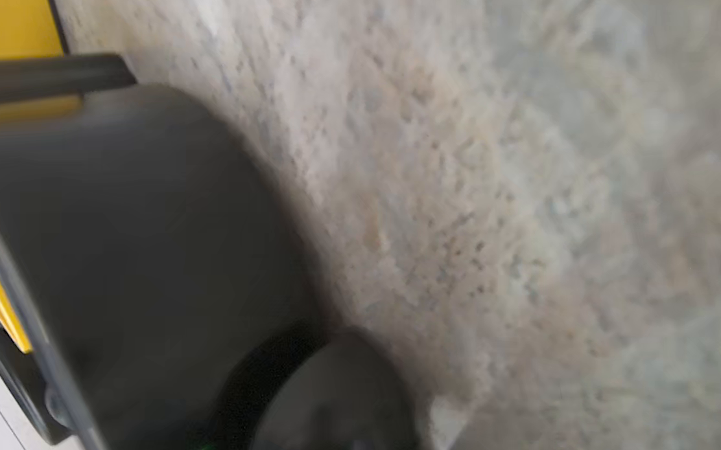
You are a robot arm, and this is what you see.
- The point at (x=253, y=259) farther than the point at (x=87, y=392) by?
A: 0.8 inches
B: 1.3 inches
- A
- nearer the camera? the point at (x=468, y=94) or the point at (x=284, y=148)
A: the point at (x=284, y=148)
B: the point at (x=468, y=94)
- B
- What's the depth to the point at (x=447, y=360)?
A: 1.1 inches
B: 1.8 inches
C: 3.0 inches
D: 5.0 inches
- C
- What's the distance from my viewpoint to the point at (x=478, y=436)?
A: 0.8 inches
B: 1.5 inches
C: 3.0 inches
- C
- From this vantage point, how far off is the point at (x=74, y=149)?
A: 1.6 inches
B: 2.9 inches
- B
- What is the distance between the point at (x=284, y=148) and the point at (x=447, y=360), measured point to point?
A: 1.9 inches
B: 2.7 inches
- A
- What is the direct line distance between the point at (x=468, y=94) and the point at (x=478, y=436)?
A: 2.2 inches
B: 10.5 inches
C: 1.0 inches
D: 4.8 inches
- A
